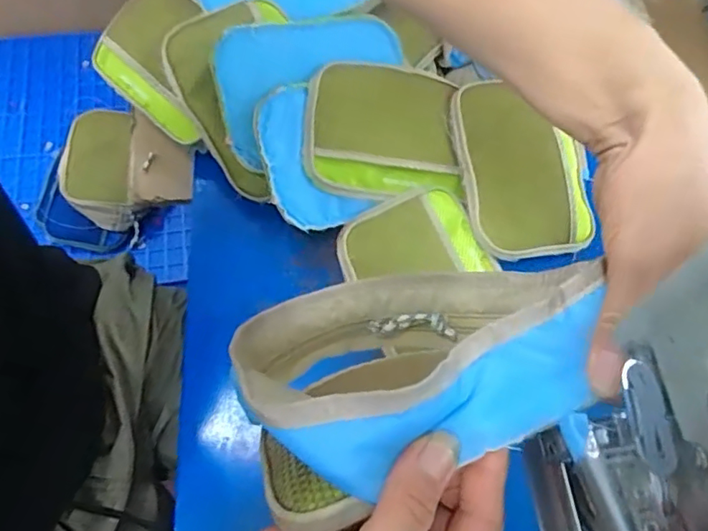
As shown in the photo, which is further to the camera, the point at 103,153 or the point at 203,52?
the point at 103,153

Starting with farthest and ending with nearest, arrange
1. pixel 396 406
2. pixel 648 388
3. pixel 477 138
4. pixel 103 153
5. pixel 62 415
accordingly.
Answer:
pixel 103 153 > pixel 477 138 > pixel 62 415 > pixel 396 406 > pixel 648 388

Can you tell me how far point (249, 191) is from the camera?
0.557 metres

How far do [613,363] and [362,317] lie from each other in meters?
0.191

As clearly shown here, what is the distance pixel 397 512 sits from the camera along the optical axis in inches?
8.22

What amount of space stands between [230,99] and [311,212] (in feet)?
0.426

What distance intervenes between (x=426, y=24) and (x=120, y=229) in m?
0.727

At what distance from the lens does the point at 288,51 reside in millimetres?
545

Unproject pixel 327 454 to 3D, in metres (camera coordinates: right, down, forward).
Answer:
(-0.011, 0.077, 0.225)

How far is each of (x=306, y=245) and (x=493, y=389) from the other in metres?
0.342

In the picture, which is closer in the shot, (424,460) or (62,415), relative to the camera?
(424,460)

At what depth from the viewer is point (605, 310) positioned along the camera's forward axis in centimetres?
23.4

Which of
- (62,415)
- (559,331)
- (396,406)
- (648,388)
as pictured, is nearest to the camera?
(648,388)

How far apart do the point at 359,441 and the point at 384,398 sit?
20 millimetres

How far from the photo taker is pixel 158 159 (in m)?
0.628

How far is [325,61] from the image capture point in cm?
55.4

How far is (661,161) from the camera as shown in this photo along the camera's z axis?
22.1 centimetres

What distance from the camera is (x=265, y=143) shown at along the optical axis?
52.8 centimetres

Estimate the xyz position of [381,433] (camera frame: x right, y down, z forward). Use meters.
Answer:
(0.011, 0.068, 0.222)

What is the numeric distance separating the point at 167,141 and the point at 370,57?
24.5 cm

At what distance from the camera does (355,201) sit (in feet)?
1.811

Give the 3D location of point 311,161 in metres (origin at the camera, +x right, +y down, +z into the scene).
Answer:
(-0.041, -0.101, 0.539)
